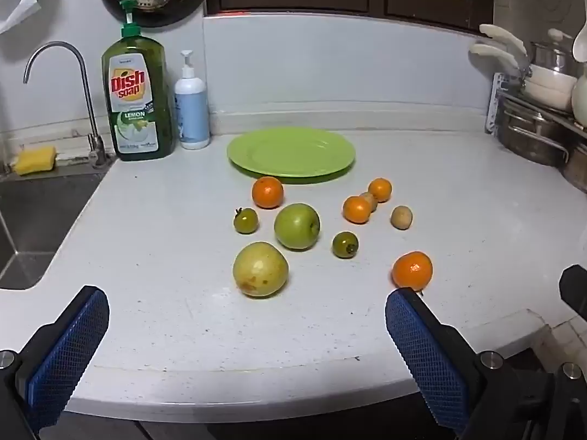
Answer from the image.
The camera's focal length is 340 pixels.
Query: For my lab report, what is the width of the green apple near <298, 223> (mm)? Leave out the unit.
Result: 49
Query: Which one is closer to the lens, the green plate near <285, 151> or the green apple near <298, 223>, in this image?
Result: green apple
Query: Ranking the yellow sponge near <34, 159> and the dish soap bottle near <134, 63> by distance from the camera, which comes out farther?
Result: yellow sponge
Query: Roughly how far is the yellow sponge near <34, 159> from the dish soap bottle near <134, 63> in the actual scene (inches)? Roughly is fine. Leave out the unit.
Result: 13
